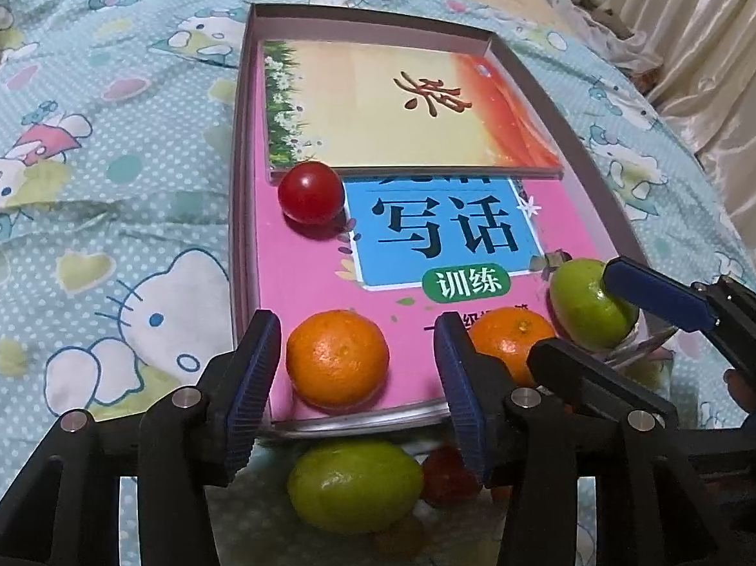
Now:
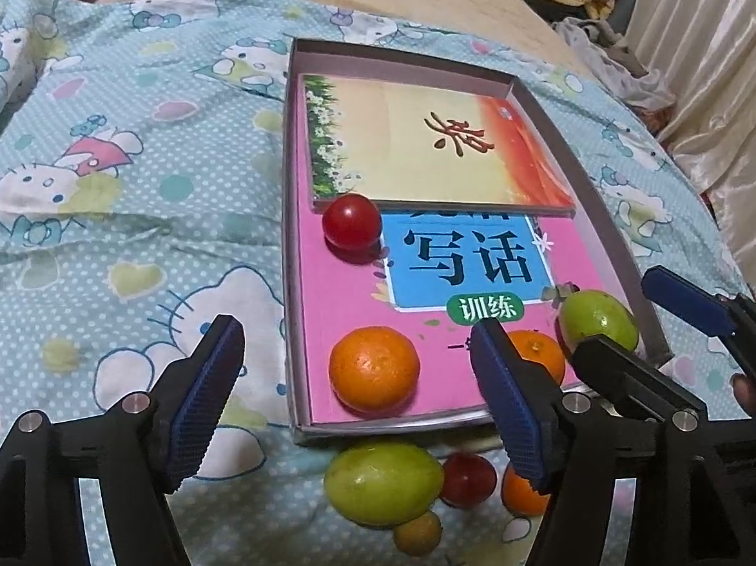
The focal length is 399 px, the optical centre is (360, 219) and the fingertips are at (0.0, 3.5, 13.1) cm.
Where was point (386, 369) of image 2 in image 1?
[347, 361]
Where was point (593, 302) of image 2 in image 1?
[587, 272]
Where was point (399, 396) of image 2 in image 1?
[366, 389]
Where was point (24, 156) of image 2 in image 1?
out of view
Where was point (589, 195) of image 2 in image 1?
[578, 156]
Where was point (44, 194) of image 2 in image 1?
out of view
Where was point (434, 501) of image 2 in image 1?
[416, 503]
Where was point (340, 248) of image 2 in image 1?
[299, 222]
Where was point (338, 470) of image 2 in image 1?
[300, 475]
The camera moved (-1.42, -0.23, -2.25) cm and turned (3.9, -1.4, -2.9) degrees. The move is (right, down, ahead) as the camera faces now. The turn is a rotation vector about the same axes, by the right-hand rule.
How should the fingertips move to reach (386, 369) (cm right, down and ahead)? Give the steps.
Match in image 1: (347, 361)
Lens distortion: small
Corrected for the turn = (347, 361) rotated by (-3.9, 1.4, 2.9) degrees = (348, 392)
Parallax in x = 348 - 386 = -38 px
Pixels from centre = 348 - 360 = -12 px
Depth = (focal length * move right - pixels from centre * move ahead) / parallax = (399 * (-1.42) - (-12) * (-2.25)) / (-38) = (-566.58 - 27) / (-38) = -593.58 / (-38) = 15.6 cm
Right of the camera: about 1.1 cm
Down from the camera: about 6.2 cm
From the fingertips = (right, down, depth) - fingertips = (1.1, 6.2, 15.6) - (0.0, 3.5, 13.1) = (1.1, 2.7, 2.5) cm
Between the fingers? no
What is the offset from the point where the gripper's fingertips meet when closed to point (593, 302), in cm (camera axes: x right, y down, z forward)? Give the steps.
Match in image 1: (587, 272)
Lens distortion: too large to triangulate
Estimated depth: about 19.2 cm
Right of the camera: about 13.0 cm
Down from the camera: about 4.6 cm
From the fingertips = (right, down, depth) - fingertips = (13.0, 4.6, 19.2) - (0.0, 3.5, 13.1) = (13.0, 1.1, 6.1) cm
Between the fingers? no
